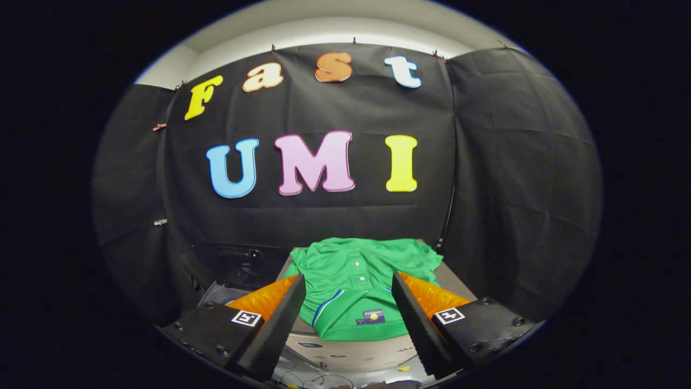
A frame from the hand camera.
* **the green shirt seen at (362,275) → the point at (413,270) length:** 10.4 centimetres
* **sensor-to-green shirt seen at (362,275) distance:** 32.6 centimetres
* **camera range to the point at (374,81):** 68.3 centimetres
